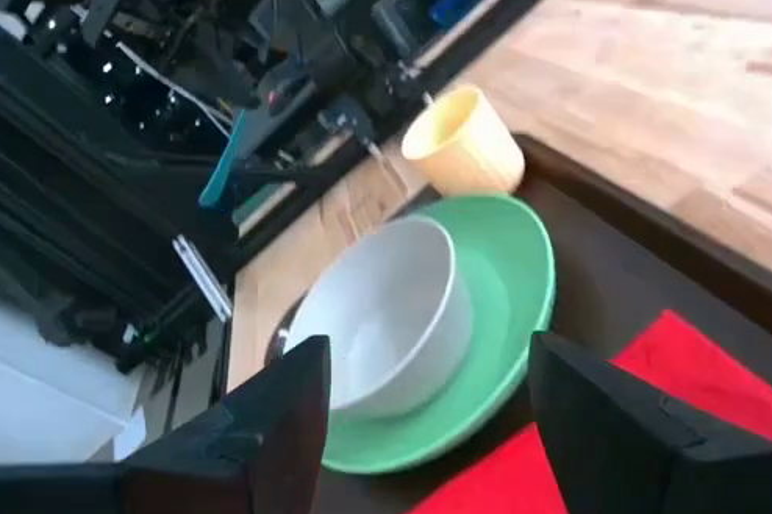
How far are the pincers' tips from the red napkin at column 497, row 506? approximately 21.4 cm
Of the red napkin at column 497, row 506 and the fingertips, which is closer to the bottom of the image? the red napkin at column 497, row 506
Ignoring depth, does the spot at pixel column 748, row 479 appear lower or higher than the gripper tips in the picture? lower
